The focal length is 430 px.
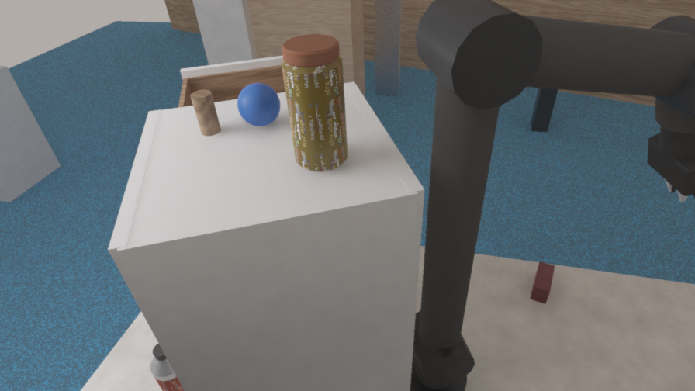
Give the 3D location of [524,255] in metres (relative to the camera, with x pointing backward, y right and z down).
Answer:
(-2.036, 0.838, 0.284)

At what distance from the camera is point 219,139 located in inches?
22.30

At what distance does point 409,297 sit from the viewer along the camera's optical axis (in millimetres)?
553

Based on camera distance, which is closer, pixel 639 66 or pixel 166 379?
pixel 639 66

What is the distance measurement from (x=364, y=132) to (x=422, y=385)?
1.619 ft

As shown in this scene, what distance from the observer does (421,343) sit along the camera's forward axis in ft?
2.375

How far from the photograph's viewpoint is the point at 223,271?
452 millimetres

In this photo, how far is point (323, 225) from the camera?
1.468 ft

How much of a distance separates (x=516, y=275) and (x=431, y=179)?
609 millimetres

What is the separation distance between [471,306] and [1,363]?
186.9 centimetres

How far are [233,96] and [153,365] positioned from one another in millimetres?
526

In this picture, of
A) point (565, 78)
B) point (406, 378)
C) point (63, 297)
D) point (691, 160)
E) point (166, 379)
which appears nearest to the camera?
point (565, 78)

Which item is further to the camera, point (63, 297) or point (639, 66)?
point (63, 297)

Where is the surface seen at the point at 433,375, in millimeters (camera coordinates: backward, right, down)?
(-711, 143, 298)

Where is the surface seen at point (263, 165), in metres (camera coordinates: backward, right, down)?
(-0.510, -0.100, -0.035)

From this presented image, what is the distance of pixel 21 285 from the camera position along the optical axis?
6.727 feet

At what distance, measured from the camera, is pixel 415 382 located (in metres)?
0.787

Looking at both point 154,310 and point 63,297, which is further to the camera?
point 63,297

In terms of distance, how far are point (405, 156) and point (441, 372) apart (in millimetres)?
2148

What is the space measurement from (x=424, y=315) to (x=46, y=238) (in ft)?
7.831

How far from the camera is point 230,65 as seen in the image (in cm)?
84.2

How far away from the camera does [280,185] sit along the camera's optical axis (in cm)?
47.7

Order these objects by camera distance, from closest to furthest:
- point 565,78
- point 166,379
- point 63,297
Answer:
1. point 565,78
2. point 166,379
3. point 63,297
